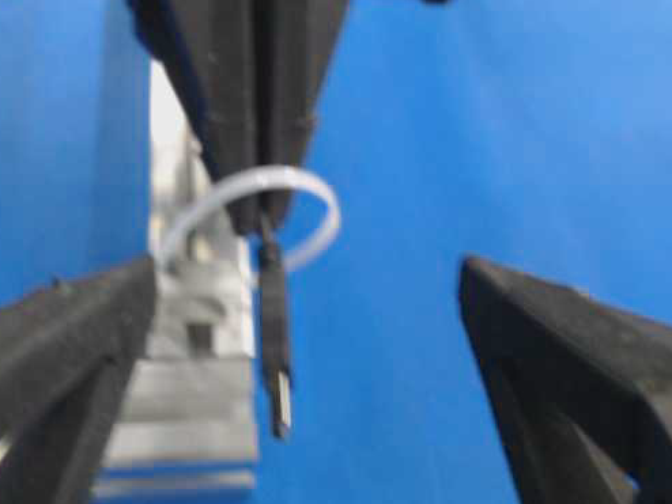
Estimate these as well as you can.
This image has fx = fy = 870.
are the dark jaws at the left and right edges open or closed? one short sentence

The jaws are open.

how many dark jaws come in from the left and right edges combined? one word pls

Two

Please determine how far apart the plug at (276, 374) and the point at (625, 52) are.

26.3 centimetres

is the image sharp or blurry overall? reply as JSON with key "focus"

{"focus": "blurry"}

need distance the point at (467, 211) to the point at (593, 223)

4.7 centimetres

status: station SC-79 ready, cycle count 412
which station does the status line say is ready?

Station SC-79

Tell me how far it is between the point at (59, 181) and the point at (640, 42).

26.0 centimetres

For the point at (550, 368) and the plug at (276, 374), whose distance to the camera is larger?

The plug at (276, 374)

